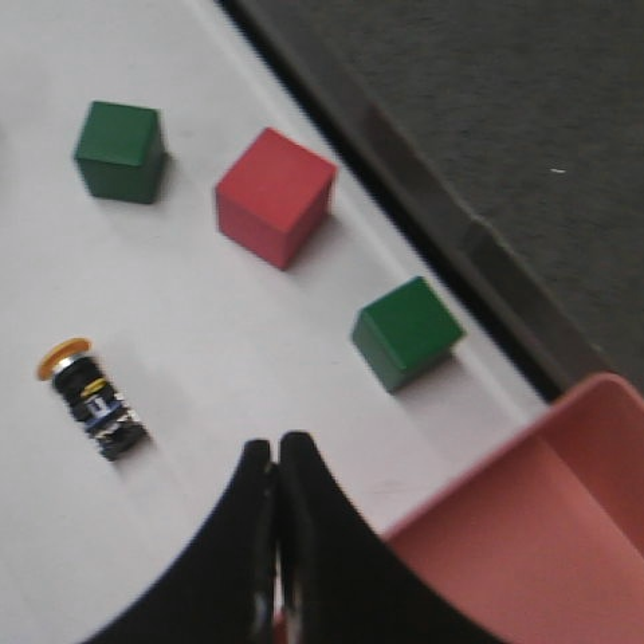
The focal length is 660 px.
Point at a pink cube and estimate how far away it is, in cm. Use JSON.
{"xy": [273, 193], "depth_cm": 42.8}
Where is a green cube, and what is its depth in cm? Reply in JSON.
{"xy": [404, 332], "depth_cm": 40.5}
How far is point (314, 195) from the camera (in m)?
0.429
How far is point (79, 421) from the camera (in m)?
0.398
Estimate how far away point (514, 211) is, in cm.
38.5
